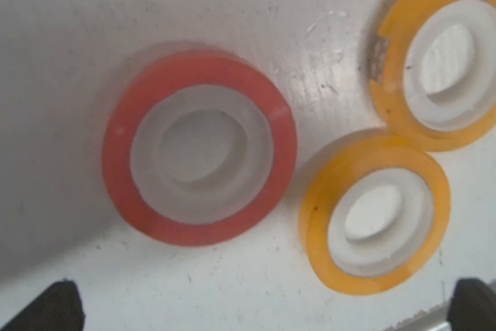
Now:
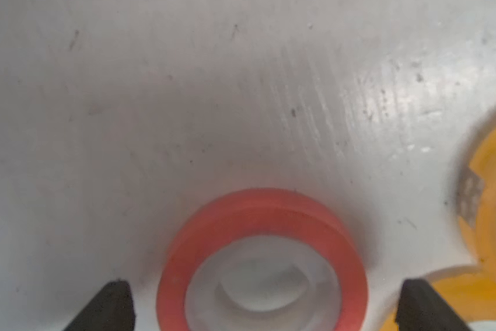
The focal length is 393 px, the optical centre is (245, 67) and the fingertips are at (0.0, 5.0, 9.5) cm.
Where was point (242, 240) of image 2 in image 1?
[184, 90]
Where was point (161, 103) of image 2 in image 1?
out of view
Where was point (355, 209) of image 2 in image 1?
[285, 69]
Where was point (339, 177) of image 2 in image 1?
[270, 40]
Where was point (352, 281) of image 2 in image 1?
[283, 130]
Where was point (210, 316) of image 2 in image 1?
[154, 172]
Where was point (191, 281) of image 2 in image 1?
[136, 133]
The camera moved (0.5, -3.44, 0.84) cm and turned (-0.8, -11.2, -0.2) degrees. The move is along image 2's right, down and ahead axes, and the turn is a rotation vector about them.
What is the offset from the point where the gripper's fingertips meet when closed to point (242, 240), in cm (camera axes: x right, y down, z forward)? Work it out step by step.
Same point in image 1: (184, 90)
Lens distortion: small
Without the rotation = (184, 90) rotated by (0.8, 11.2, 0.2) degrees = (261, 84)
Parallax in y = 84 − 240 = -156 px
Pixels from centre = 84 − 67 = 17 px
Depth = (focal length × move down − pixels from centre × move ahead) ÷ parallax = (393 × (-3.44) − 17 × 0.84) ÷ (-156) = (-1351.92 − 14.28) ÷ (-156) = -1366.2 ÷ (-156) = 8.8 cm
Right of the camera ≈ -0.1 cm
Down from the camera ≈ 3.6 cm
From the fingertips = (right, down, depth) − fingertips = (-0.1, 3.6, 8.8) − (0.0, 5.0, 9.5) = (-0.1, -1.4, -0.7) cm
Between the fingers? maybe
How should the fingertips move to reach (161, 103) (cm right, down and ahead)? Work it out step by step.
Same point in image 1: out of view, so can't triangulate
Estimated depth ≈ 9.2 cm
Right of the camera = (x − centre x) × depth ÷ focal length = (161 − 245) × 9.2 ÷ 393 = -2.0 cm
Down from the camera = (y − centre y) × depth ÷ focal length = (103 − 67) × 9.2 ÷ 393 = 0.8 cm
From the fingertips = (right, down, depth) − fingertips = (-2.0, 0.8, 9.2) − (0.0, 5.0, 9.5) = (-2.0, -4.2, -0.3) cm
Between the fingers? no
